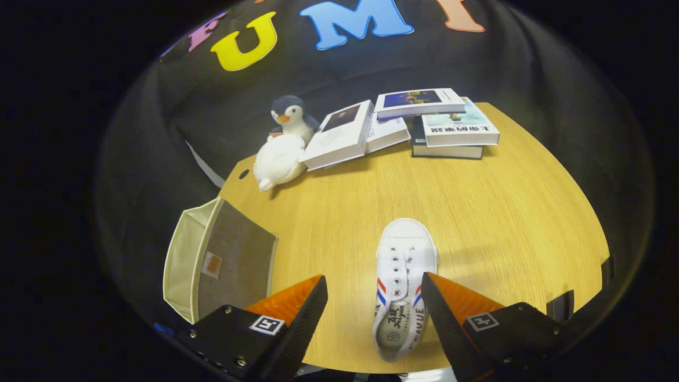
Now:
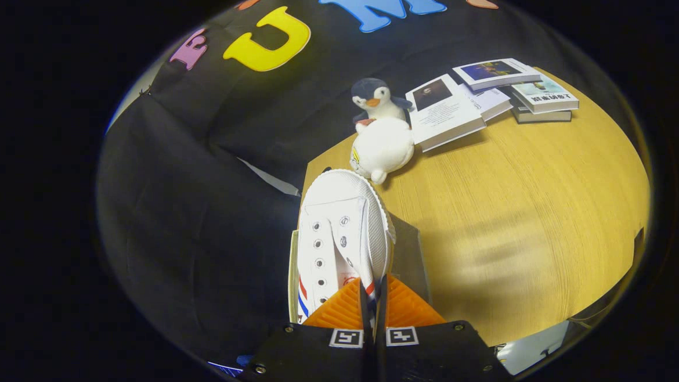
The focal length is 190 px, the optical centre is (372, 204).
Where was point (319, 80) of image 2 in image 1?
[266, 88]
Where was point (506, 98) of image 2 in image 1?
[403, 127]
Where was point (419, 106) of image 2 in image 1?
[325, 128]
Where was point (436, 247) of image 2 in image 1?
[284, 258]
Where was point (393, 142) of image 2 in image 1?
[284, 157]
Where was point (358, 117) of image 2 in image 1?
[275, 129]
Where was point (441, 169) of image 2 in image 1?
[317, 189]
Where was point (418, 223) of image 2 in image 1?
[279, 232]
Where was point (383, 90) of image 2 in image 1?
[295, 108]
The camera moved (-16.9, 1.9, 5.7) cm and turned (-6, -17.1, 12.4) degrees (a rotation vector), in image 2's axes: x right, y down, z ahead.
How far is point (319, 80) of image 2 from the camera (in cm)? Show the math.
Match in image 1: (266, 88)
Lens distortion: too large to triangulate
Depth ≈ 53.6 cm
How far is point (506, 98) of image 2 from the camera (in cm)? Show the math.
Match in image 1: (403, 127)
Lens distortion: too large to triangulate
Depth ≈ 29.2 cm
